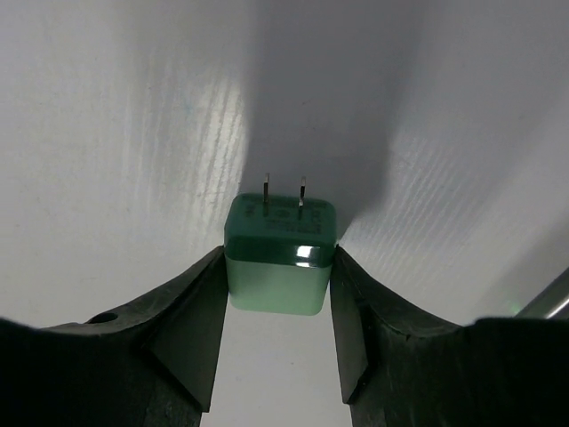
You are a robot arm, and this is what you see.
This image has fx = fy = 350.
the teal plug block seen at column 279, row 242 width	39 mm
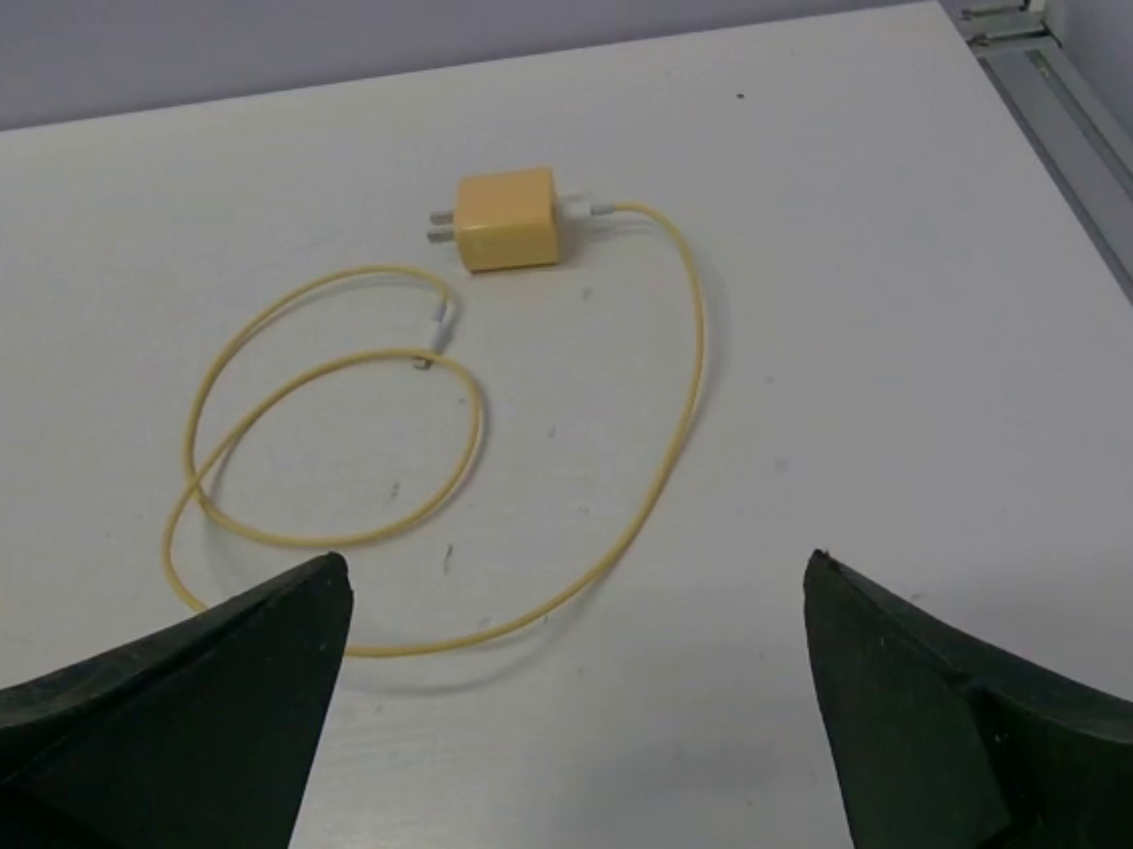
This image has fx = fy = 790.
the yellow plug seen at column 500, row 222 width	42 mm
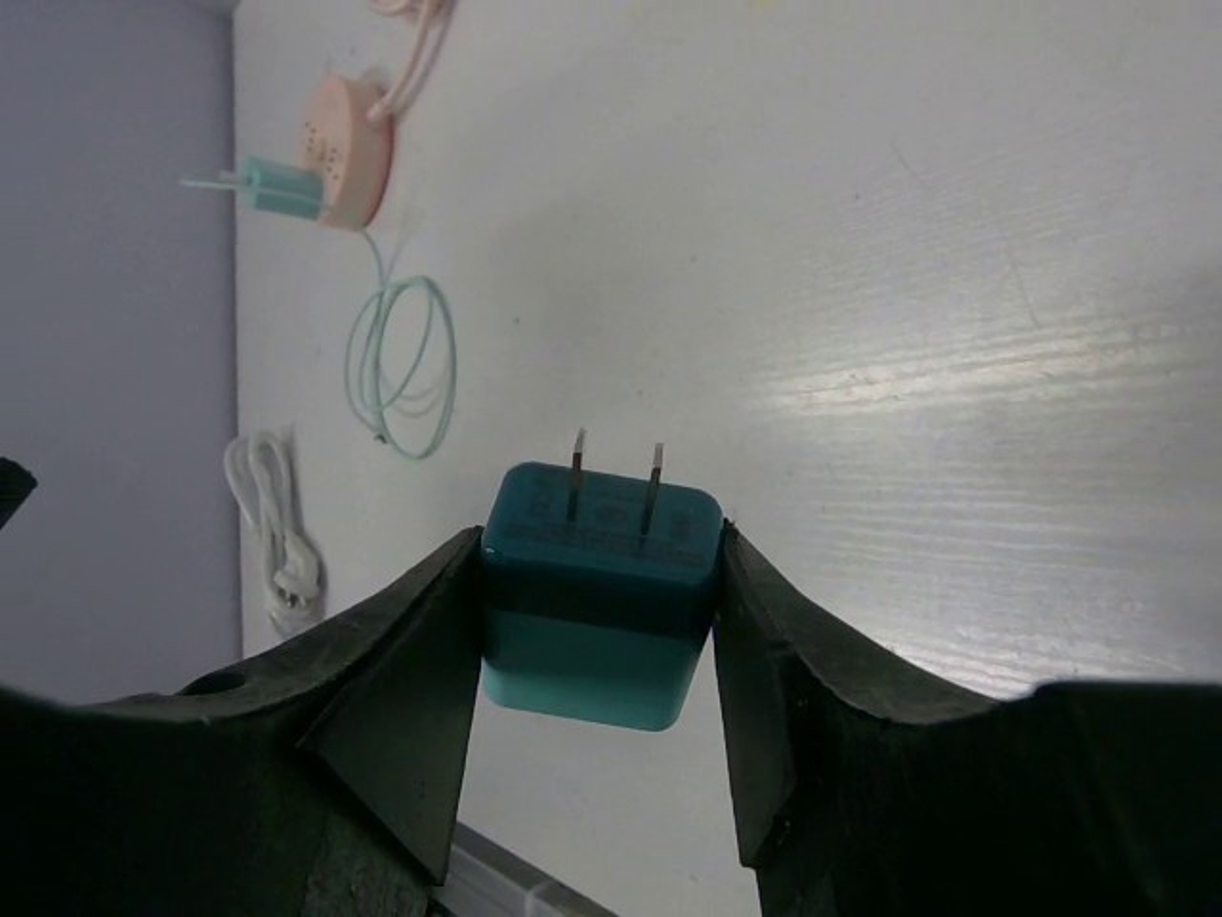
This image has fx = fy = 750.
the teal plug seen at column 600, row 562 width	39 mm
